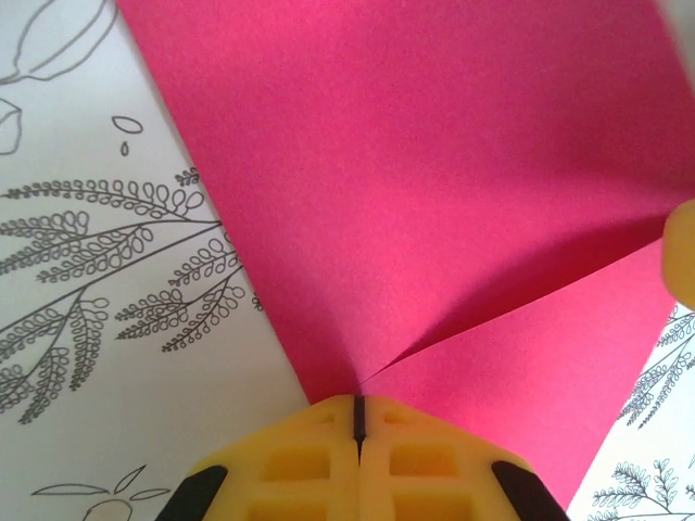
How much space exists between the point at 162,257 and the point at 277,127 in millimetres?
31

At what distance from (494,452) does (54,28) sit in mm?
94

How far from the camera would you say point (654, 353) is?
0.127m

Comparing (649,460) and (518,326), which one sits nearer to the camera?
(518,326)

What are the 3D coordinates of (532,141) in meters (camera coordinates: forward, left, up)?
(0.094, -0.041, 0.027)

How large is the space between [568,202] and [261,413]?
85 mm

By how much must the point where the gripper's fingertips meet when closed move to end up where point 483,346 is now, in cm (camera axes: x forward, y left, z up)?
(0.8, -3.0, 1.4)

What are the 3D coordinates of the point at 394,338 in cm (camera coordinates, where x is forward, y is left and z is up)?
(9.4, -1.0, -1.7)

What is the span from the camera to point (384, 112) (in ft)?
0.272

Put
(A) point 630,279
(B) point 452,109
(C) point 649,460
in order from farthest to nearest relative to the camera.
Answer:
(C) point 649,460
(A) point 630,279
(B) point 452,109

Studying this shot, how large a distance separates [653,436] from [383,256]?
0.384ft

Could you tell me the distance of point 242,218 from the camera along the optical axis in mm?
78

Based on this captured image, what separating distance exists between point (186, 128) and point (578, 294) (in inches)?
3.85

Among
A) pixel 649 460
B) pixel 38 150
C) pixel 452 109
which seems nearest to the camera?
pixel 38 150

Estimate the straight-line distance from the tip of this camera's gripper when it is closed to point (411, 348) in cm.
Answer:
1.9

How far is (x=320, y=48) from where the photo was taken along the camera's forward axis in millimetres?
77

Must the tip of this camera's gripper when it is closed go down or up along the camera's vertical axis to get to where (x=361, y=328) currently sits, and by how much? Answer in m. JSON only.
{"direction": "up", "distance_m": 0.020}

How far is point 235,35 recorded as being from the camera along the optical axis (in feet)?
0.236

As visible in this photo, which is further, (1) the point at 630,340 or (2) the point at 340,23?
(1) the point at 630,340

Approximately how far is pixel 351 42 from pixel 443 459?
0.076 m

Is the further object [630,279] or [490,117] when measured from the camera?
[630,279]

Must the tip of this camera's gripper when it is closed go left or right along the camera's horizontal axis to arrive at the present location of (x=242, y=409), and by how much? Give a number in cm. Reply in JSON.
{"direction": "left", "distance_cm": 2.4}

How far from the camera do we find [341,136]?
8.1cm

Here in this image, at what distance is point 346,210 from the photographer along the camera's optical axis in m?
0.084

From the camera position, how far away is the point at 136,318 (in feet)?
0.249

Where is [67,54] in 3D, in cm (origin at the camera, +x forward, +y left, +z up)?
(6.5, 4.4, 3.2)

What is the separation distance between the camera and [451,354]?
0.099 meters
